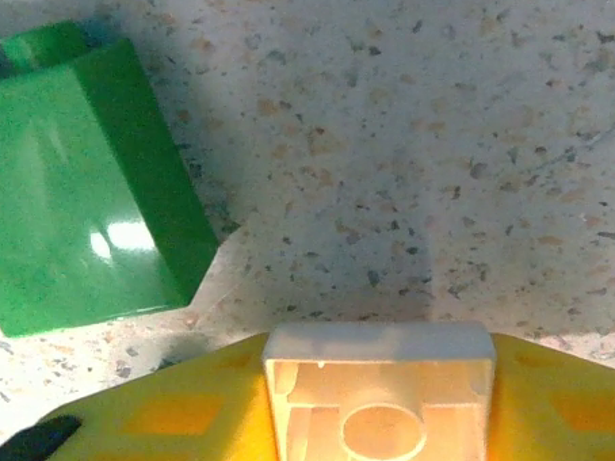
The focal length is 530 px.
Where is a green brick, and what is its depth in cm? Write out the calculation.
Pixel: (68, 199)
Opposite edges: (22, 33), (100, 321)
Size in pixels = sqrt((100 - 22)^2 + (321 - 33)^2) = 298 px
Actual size ≈ 4.2 cm
Depth = focal length * actual size / size in pixels = 530 * 4.2 / 298 = 7.5 cm
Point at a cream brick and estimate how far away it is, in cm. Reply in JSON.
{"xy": [379, 416], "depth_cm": 8.1}
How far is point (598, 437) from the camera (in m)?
0.059
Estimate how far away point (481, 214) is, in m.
0.088
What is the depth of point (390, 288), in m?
0.095
